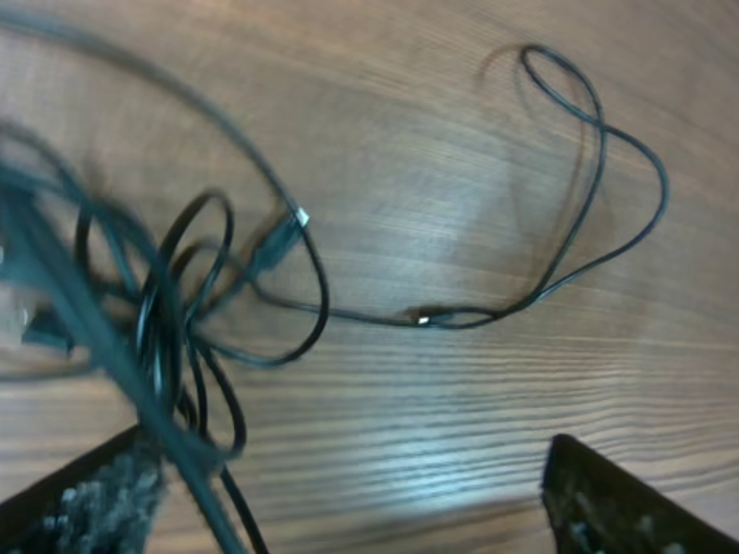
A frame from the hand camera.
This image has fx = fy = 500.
The spot at pixel <653, 397> lies at roughly 41 cm from the camera.
The spot at pixel <707, 170> lies at roughly 40 cm from the camera.
The spot at pixel <151, 447> lies at roughly 9 cm from the camera.
The spot at pixel <605, 150> lies at roughly 33 cm from the camera.
The spot at pixel <179, 82> lies at roughly 20 cm from the camera.
The spot at pixel <550, 388> lies at roughly 34 cm from the camera.
